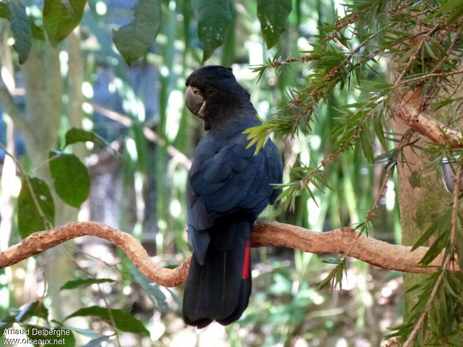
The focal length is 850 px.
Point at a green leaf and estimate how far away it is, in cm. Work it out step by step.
Location: (117, 317)
Edges: (77, 310), (149, 331)
Span in pixels = √((149 − 77)² + (331 − 310)²) = 75 px
Actual span ≈ 15.9 cm
Depth = focal length × actual span ÷ span in pixels = 850 × 15.9 ÷ 75 = 180.2 cm
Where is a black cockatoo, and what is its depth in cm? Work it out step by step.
Location: (224, 198)
Edges: (220, 322), (227, 68)
Span in pixels = √((227 − 220)² + (322 − 68)²) = 254 px
Actual span ≈ 52.4 cm
Depth = focal length × actual span ÷ span in pixels = 850 × 52.4 ÷ 254 = 175.4 cm
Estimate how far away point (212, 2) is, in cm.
156.0
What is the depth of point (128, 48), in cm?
157.7
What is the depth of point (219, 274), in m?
1.63
